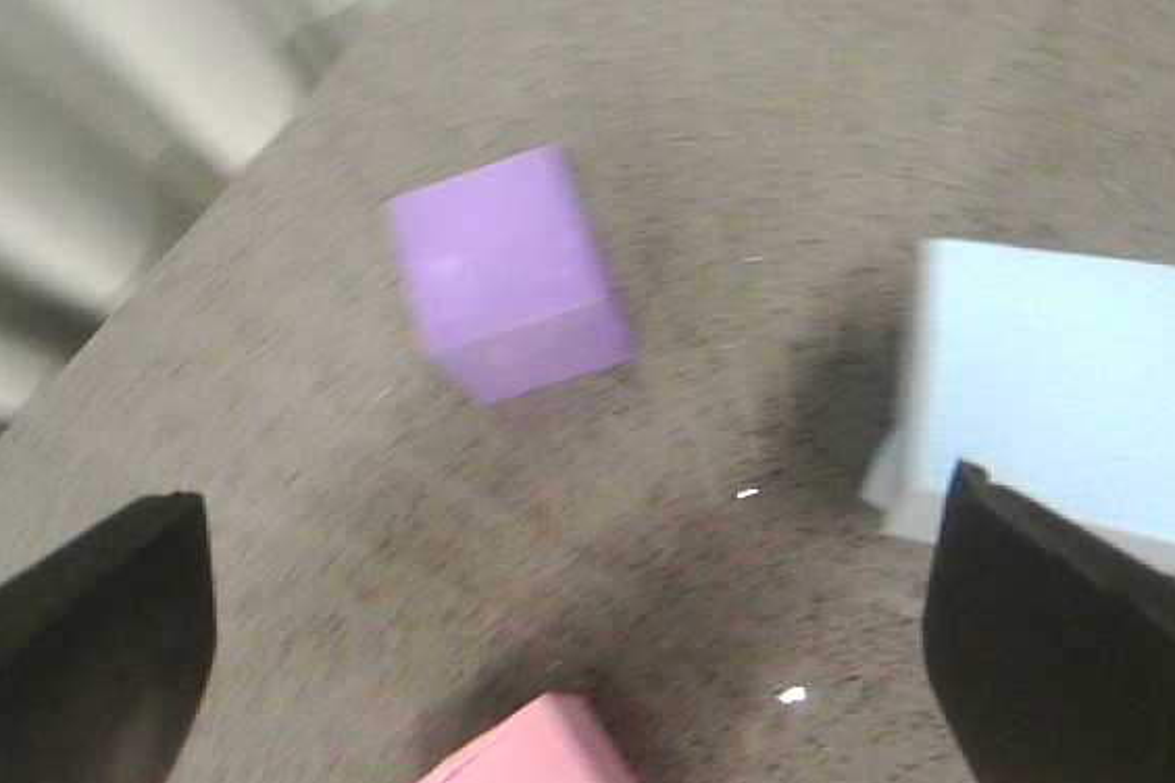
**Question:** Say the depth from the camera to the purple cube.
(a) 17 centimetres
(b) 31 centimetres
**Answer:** (b)

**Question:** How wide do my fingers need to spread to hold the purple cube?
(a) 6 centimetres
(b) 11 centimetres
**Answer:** (a)

